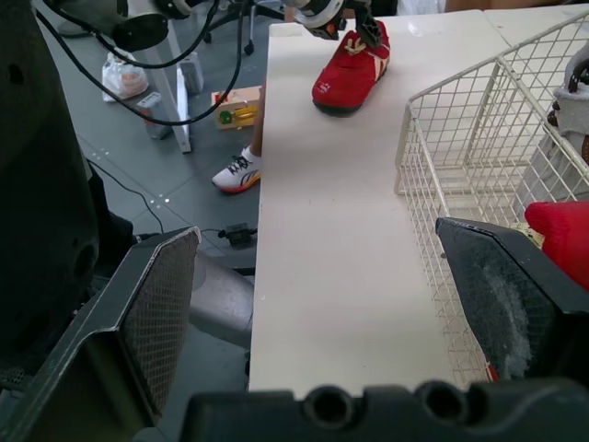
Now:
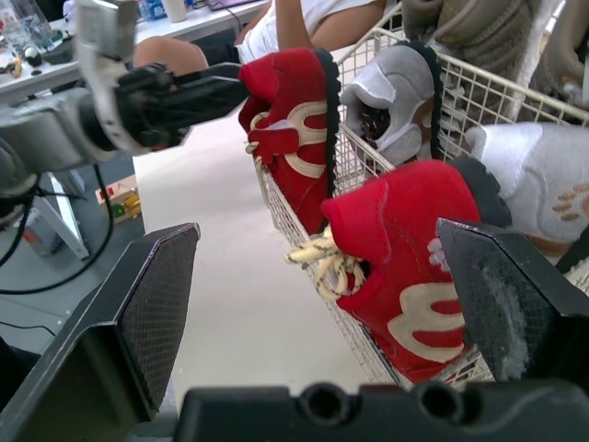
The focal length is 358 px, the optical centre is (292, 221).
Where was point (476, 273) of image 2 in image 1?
on the gripper
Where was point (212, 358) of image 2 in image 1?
[297, 300]
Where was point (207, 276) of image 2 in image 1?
[313, 218]
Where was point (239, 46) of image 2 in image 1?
out of view
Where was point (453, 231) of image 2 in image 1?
on the gripper
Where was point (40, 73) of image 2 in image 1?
out of view
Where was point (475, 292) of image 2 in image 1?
on the gripper
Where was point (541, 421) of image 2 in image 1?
on the gripper
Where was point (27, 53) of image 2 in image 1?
out of view
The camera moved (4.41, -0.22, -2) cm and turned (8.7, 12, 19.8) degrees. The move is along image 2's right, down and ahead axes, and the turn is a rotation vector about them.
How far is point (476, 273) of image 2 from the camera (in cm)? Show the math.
In image 1: it moves with the camera, so can't triangulate
Depth by eye ≈ 8.3 cm
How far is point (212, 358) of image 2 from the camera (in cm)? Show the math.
In image 1: (297, 300)
Lens distortion: small
Corrected for the turn = (297, 300) rotated by (-8.7, -12, -19.8) degrees = (259, 366)
Parallax in x = 259 - 212 = 47 px
Pixels from centre = 259 - 292 = -33 px
Depth = (focal length * move right - pixels from centre * move ahead) / parallax = (358 * 4.41 - (-33) * (-2)) / 47 = (1578.78 - 66) / 47 = 1512.78 / 47 = 32.2 cm
